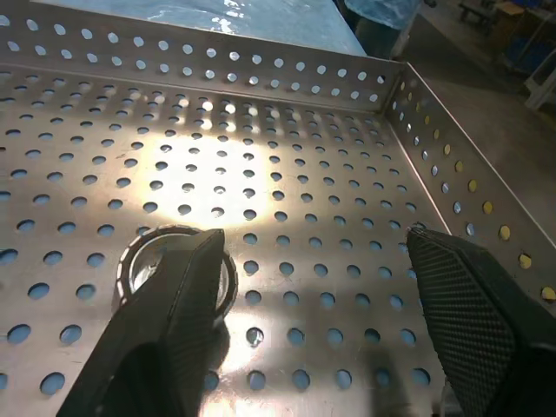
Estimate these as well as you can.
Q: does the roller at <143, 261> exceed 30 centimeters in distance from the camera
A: No
